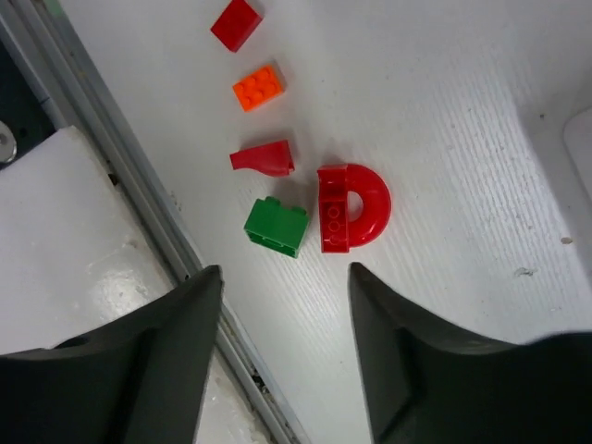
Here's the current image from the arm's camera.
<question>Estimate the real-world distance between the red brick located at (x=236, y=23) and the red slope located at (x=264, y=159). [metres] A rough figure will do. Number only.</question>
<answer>0.07</answer>
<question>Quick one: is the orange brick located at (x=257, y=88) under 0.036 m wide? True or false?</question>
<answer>true</answer>
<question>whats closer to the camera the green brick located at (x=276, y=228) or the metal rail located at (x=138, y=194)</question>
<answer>green brick</answer>
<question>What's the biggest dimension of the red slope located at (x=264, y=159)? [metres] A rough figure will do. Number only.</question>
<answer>0.03</answer>
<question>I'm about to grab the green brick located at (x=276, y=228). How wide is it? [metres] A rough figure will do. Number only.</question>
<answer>0.03</answer>
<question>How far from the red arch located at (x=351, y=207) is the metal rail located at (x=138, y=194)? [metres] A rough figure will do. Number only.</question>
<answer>0.14</answer>
